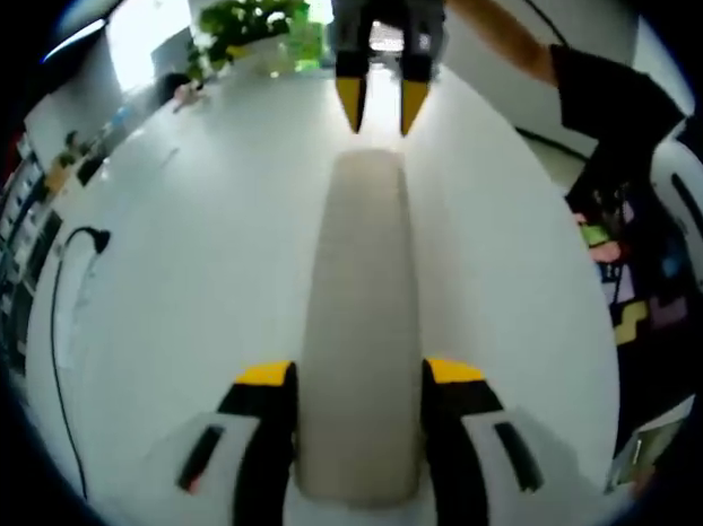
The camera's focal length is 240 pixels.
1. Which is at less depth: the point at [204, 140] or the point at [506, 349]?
The point at [506, 349].
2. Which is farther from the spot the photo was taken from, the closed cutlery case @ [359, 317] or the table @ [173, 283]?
The table.
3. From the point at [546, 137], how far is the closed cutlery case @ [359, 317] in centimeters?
302 centimeters.
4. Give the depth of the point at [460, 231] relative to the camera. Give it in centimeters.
17 centimeters.
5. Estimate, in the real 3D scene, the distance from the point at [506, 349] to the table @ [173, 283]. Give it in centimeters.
25 centimeters.
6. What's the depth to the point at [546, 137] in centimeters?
166 centimeters.
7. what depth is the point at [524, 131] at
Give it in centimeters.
171 centimeters.
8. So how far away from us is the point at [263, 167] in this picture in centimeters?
22 centimeters.
